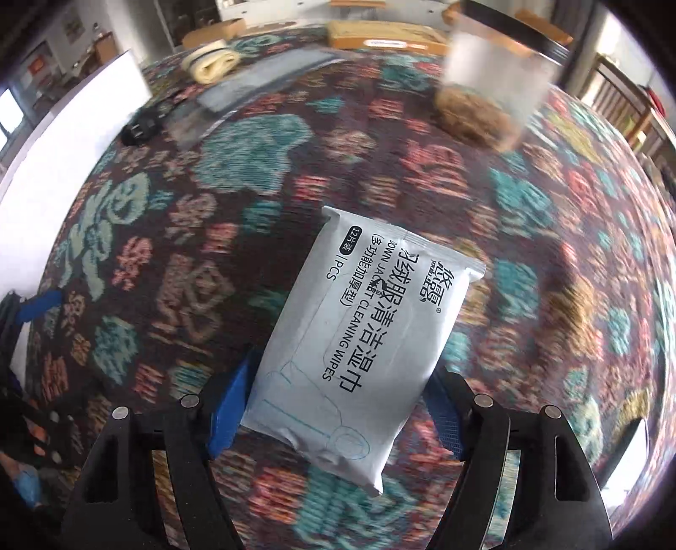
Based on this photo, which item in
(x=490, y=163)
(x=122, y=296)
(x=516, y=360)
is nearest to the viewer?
(x=516, y=360)

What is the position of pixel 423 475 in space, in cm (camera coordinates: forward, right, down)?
(8.8, 4.0, 8.7)

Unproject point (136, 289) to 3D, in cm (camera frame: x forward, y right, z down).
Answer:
(12.8, -12.3, 0.6)

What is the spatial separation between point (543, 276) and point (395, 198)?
0.330ft

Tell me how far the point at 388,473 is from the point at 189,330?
11.7 centimetres

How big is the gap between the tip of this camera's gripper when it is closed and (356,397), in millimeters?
45

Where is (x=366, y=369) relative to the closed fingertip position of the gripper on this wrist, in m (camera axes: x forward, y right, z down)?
(-0.043, 0.010, -0.006)

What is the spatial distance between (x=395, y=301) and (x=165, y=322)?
118 millimetres

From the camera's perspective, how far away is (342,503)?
85 mm

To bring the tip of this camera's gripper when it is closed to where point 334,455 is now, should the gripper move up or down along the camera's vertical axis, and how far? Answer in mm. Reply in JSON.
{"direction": "down", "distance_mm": 28}

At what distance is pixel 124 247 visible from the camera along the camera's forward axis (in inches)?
5.51

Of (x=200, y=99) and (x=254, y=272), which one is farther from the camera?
(x=200, y=99)

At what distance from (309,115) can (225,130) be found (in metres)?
0.069

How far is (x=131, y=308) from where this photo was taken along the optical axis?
0.123 meters

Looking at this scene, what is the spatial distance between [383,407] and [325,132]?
0.169 meters

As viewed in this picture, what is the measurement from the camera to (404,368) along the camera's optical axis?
3.48 inches

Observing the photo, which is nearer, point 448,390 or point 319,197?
point 448,390

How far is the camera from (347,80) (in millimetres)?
191

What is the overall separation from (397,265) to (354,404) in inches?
2.14

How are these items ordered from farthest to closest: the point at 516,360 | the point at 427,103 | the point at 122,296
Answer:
the point at 427,103, the point at 122,296, the point at 516,360

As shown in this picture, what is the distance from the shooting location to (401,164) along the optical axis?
0.148 m

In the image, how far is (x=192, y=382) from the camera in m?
0.108

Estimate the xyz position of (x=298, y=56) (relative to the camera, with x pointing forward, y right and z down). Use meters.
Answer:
(0.201, -0.038, -0.239)

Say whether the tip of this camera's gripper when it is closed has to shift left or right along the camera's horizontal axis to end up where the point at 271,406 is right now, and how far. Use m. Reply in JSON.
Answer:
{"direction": "left", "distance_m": 0.025}

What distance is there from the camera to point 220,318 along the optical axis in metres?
0.119

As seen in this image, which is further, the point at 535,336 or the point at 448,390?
the point at 535,336

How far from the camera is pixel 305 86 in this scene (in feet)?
0.624
